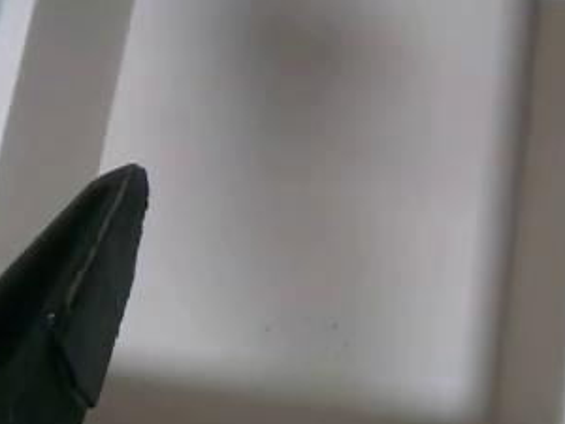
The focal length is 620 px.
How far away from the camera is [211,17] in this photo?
49.8cm

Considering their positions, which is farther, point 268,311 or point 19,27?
point 268,311

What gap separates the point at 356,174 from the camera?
18.56 inches

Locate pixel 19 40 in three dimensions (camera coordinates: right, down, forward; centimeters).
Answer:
(-14.4, -9.5, 35.3)

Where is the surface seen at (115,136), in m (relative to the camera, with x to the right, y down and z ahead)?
(-0.126, -0.058, 0.485)

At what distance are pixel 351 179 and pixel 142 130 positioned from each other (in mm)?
165

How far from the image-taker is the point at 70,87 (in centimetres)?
41.7

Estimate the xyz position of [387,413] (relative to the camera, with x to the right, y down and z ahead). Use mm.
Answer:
(76, 146, 444)

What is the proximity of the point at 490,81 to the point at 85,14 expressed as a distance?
0.301 metres

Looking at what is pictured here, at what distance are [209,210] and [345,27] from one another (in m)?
0.182

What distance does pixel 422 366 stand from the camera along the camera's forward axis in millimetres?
446

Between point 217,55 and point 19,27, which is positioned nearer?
point 19,27

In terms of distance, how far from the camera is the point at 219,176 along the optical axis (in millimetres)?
479

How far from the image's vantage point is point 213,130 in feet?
1.590

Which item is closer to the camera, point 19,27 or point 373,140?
point 19,27

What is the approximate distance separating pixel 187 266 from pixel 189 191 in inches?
2.25

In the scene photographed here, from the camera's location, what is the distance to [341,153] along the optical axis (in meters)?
0.475

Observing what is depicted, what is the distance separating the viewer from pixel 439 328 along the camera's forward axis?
44.8 centimetres

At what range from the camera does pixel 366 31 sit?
1.608 ft

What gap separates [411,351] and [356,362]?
0.134ft

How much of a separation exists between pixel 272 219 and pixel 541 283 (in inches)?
7.83
